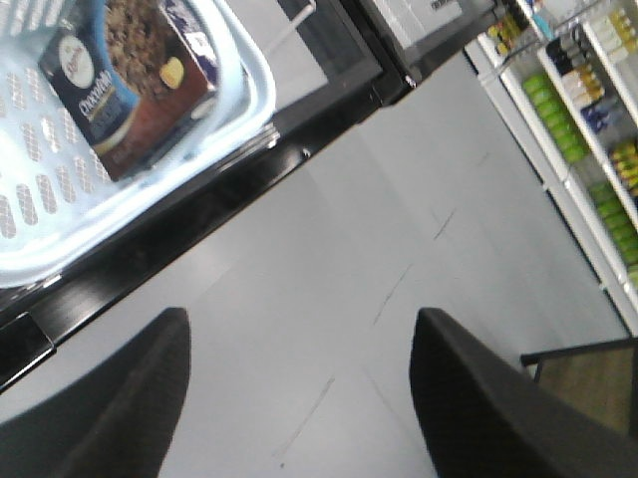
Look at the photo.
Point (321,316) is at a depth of 5.6 feet.
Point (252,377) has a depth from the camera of 4.7 feet.
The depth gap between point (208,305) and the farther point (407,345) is 1.6 feet.
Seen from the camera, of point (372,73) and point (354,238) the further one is point (354,238).
